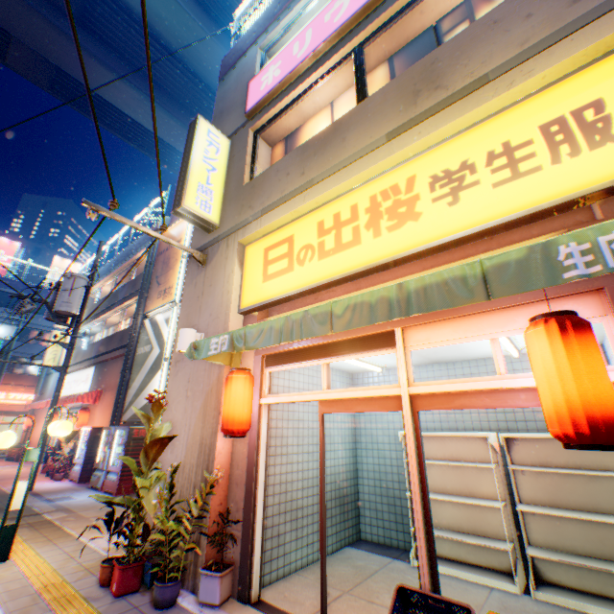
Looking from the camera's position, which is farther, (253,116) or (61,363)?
(61,363)

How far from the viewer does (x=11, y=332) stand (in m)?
30.2

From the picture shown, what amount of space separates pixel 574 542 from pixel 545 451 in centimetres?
113

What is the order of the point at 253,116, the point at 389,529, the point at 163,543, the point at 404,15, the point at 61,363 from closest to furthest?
1. the point at 163,543
2. the point at 404,15
3. the point at 389,529
4. the point at 253,116
5. the point at 61,363

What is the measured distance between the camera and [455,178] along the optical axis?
350 centimetres

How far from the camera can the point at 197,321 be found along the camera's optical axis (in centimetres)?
604

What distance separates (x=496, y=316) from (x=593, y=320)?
0.70 meters

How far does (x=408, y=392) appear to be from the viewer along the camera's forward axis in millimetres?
3320

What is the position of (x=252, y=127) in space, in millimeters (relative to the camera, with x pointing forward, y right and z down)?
(6961, -1229, -4079)

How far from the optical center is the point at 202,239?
6.93m

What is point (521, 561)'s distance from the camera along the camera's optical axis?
4.52m

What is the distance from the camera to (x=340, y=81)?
19.8 ft

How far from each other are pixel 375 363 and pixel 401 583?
3700mm

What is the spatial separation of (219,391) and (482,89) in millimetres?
5324

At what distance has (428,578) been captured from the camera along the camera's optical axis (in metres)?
2.73

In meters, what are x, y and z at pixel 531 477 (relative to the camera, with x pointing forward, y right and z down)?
(4.66, 3.40, 2.58)

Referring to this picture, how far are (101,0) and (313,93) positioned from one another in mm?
22382

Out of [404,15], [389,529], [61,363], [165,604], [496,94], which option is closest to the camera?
[496,94]

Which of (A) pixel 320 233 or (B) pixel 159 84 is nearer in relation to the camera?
(A) pixel 320 233

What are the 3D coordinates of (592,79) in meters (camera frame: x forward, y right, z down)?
(2.89, 2.69, -2.15)

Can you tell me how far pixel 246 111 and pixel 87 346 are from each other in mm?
18346

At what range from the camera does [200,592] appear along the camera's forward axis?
12.5ft

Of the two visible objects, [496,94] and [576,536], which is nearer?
[496,94]
